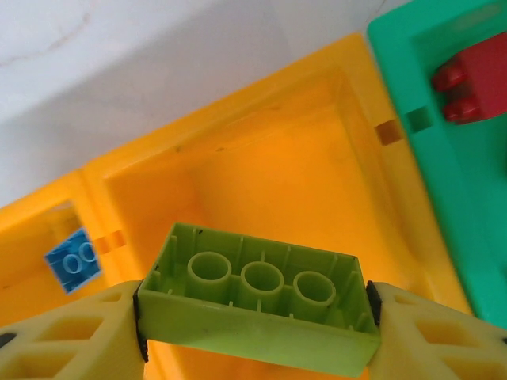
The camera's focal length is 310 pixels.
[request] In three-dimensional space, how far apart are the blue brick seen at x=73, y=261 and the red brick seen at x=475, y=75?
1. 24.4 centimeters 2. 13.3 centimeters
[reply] 1
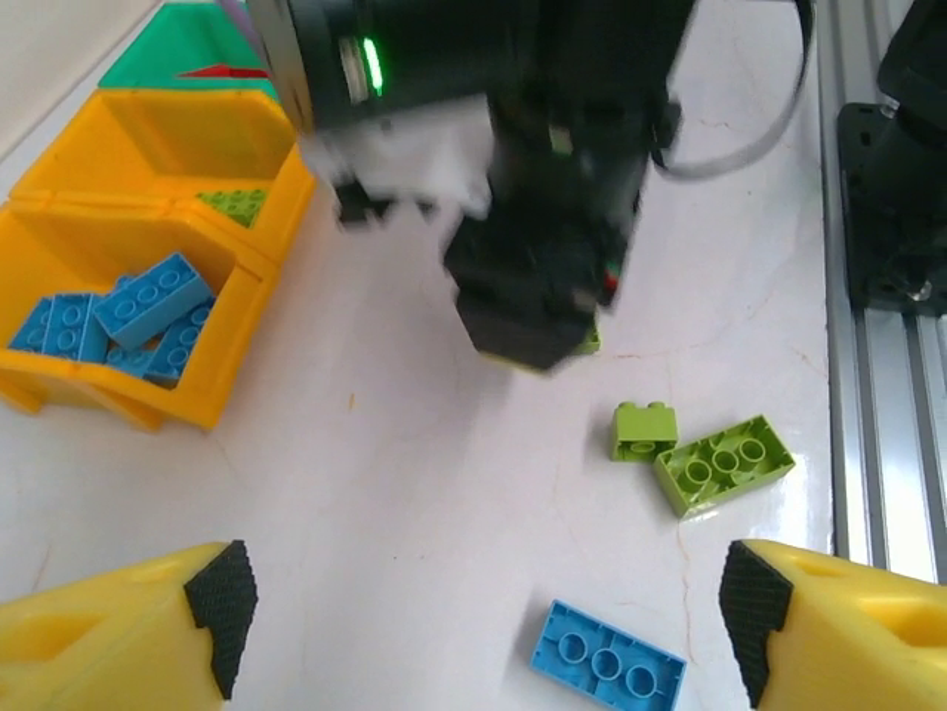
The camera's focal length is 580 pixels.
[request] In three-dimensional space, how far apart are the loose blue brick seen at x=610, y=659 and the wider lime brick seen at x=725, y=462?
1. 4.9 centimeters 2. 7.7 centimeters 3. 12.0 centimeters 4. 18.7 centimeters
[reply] 3
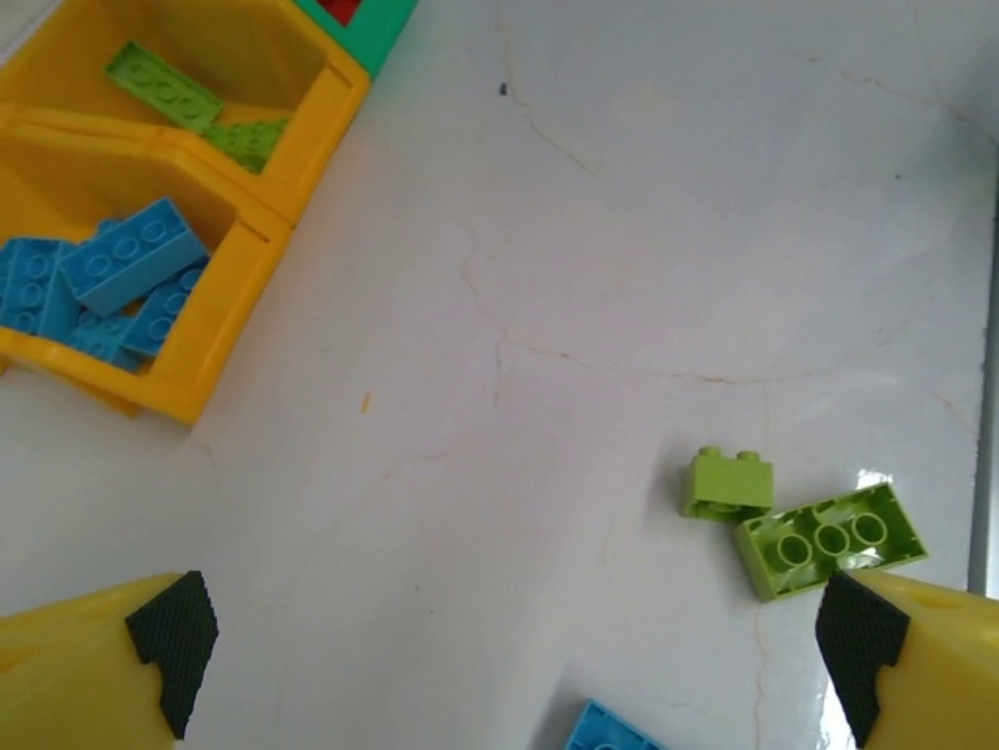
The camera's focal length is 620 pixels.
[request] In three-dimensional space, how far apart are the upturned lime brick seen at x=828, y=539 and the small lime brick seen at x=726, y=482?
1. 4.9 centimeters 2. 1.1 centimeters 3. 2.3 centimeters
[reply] 1
